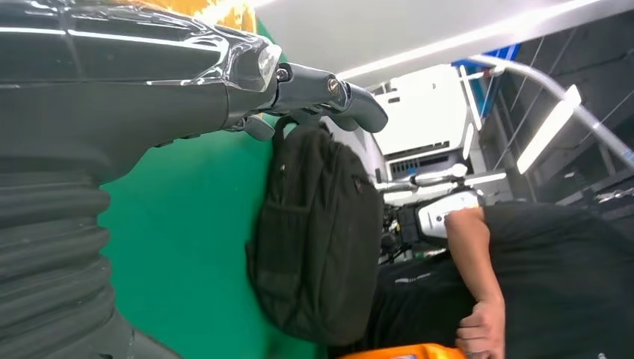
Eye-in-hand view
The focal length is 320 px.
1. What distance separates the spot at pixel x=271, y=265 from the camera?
53 cm
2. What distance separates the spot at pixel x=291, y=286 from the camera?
52 cm
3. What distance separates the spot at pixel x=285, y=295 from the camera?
52 cm
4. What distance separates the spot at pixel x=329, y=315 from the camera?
52 cm
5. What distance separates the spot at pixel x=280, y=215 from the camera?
58 cm
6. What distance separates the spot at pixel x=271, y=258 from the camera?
54 cm
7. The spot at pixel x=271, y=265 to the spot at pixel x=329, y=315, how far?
12 cm
